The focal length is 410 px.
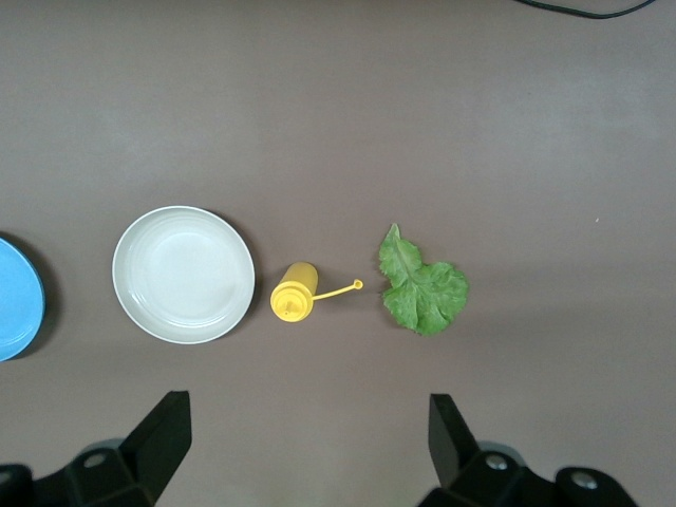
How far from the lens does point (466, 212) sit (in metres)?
0.587

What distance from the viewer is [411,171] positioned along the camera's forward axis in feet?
1.889

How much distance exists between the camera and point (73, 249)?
0.586 m

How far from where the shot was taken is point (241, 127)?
1.843 ft

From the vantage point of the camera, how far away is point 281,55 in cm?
54.7

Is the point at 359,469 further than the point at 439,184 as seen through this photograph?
Yes

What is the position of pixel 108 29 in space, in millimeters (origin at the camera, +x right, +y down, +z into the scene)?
(-309, -301, 538)

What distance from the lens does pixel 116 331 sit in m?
0.606

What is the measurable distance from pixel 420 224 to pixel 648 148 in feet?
1.115

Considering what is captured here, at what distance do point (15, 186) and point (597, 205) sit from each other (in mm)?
831

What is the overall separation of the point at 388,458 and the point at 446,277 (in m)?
0.310

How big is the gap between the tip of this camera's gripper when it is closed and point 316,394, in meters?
0.490

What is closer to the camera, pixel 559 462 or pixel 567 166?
pixel 567 166

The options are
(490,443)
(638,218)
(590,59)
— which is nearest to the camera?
(590,59)

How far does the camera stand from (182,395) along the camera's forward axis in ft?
0.470

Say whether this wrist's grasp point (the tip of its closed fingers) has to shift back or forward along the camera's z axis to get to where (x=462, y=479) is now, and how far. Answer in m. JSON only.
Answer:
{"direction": "back", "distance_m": 0.064}

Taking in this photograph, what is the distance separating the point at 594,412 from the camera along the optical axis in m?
0.642

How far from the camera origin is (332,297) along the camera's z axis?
0.604 metres

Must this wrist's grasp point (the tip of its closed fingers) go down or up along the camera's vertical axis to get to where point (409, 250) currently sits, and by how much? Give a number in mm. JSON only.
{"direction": "up", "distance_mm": 66}

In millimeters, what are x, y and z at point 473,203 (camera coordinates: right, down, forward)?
(191, -74, 585)

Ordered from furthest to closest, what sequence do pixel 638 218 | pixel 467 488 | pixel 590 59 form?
pixel 638 218 → pixel 590 59 → pixel 467 488

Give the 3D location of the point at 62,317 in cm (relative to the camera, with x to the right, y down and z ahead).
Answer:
(-41.3, 9.2, 60.2)

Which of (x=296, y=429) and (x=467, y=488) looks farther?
(x=296, y=429)

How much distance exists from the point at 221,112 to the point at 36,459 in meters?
0.611

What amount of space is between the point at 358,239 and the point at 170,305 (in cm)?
29.1

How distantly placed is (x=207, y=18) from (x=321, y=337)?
468 mm

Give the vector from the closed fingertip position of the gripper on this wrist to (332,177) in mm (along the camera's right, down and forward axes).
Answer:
(-1, -168, 412)
